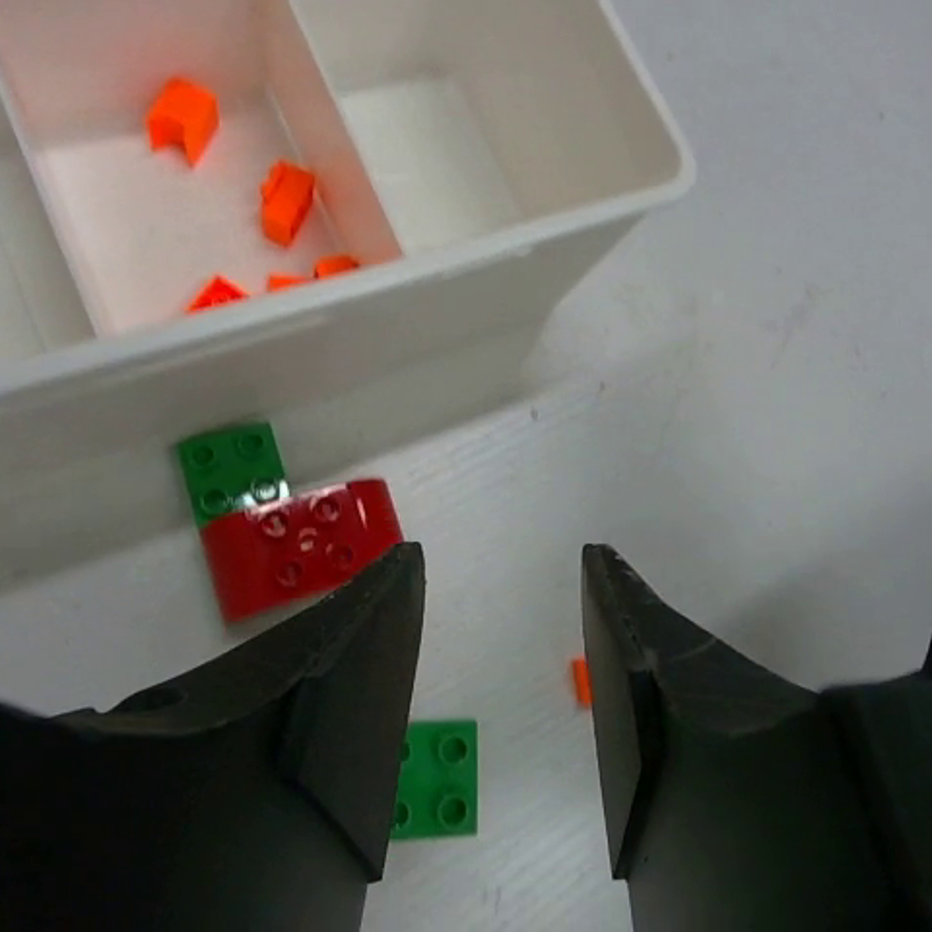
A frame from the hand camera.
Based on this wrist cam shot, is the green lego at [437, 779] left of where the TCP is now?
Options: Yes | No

Yes

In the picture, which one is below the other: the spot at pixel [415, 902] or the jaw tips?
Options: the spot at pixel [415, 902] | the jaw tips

the spot at pixel [415, 902]

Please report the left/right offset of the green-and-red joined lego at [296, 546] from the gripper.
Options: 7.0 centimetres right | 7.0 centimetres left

7.0 centimetres left

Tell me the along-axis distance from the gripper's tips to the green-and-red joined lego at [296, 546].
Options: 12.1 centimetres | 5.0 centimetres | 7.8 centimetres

5.0 centimetres

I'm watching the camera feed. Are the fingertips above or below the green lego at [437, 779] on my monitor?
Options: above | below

above

